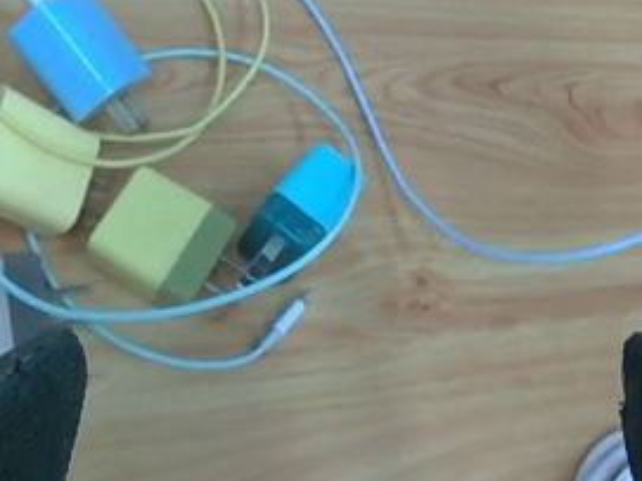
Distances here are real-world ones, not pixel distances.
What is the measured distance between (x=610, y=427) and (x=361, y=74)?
19.3 centimetres

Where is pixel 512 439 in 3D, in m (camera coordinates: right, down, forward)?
(0.081, 0.084, 0.388)

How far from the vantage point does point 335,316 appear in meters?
0.39

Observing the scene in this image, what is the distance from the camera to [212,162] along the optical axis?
39.4 cm

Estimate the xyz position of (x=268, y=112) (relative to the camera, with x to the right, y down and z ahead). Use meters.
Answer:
(-0.022, -0.056, 0.408)

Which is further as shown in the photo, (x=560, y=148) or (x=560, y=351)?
(x=560, y=148)

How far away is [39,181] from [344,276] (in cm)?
13.0

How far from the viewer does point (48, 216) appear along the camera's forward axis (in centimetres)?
34.2

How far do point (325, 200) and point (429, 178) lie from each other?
0.08m

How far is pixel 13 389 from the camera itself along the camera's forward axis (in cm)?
12.1

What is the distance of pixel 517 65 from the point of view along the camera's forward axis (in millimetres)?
450

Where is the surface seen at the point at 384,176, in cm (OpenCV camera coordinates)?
(2.9, -2.8, 41.2)

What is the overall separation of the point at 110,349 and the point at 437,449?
0.14 meters

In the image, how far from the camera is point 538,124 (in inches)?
17.41

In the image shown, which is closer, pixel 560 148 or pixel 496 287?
pixel 496 287

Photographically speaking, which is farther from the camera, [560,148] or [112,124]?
[560,148]

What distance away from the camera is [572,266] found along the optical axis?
42.2cm

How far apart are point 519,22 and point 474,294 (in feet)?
0.48

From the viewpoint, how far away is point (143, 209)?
0.35 metres

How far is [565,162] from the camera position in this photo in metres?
0.44

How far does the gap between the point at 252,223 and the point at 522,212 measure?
0.14 metres
